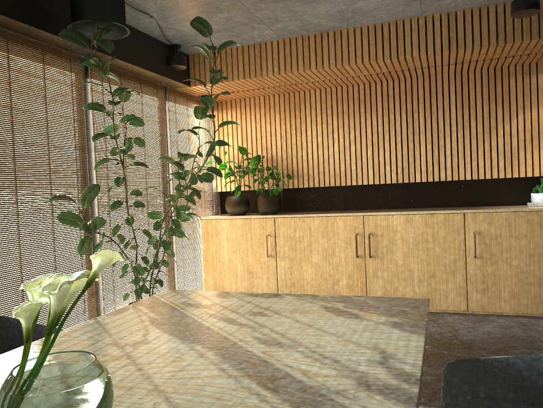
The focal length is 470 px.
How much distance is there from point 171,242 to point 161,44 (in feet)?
7.92

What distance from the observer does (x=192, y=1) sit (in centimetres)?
461

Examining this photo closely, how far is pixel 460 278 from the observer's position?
5767 mm

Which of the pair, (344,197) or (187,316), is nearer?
(187,316)

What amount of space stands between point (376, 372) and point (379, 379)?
0.19 ft

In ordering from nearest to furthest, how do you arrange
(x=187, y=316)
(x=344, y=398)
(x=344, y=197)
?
1. (x=344, y=398)
2. (x=187, y=316)
3. (x=344, y=197)

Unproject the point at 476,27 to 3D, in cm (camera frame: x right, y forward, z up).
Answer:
(223, 511, 192)

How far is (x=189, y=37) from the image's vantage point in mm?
5663

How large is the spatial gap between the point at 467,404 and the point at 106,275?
13.0ft

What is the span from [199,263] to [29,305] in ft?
18.9

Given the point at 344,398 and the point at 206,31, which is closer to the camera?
the point at 344,398

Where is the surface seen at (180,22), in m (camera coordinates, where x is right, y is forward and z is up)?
(-0.99, 5.14, 1.98)

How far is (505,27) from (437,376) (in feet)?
12.2

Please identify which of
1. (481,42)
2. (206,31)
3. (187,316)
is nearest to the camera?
(187,316)

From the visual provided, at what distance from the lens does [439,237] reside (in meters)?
5.83

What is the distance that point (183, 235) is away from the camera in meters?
5.36

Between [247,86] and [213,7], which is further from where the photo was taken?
[247,86]

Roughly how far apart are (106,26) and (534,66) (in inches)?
201

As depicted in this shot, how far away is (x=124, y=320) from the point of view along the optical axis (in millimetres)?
2626

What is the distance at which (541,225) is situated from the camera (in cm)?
544

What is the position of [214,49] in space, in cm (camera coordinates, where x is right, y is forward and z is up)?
(-56, 458, 150)

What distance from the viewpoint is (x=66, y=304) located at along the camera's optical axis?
4.28 ft

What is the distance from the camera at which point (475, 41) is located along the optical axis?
512cm
